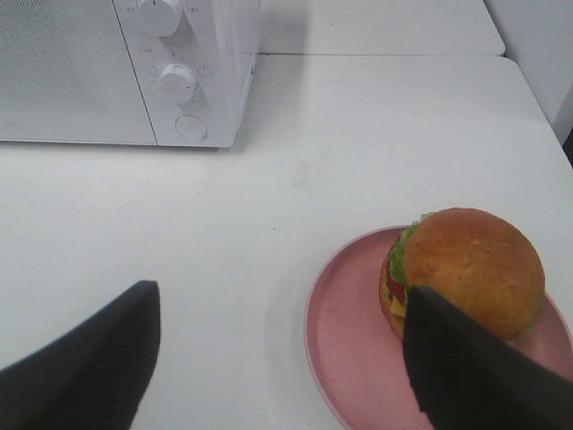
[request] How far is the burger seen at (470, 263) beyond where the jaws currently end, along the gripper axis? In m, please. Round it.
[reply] The approach-axis offset between the TCP and the burger seen at (470, 263) is 0.17m.
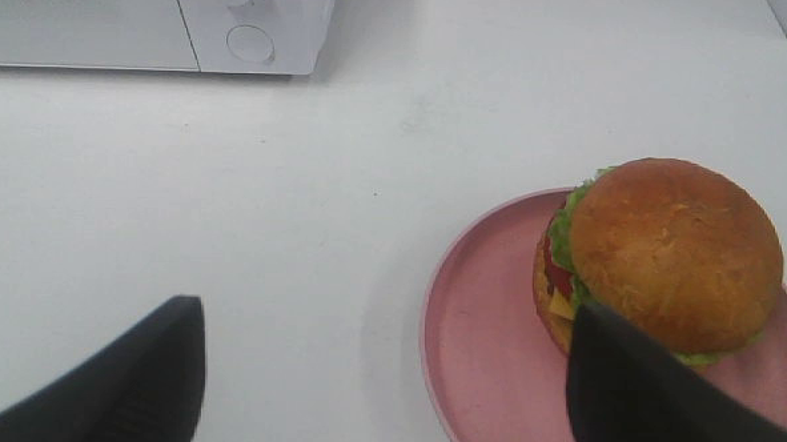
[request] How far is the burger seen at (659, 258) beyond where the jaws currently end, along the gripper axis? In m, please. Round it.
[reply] The approach-axis offset between the TCP and the burger seen at (659, 258) is 0.17m.
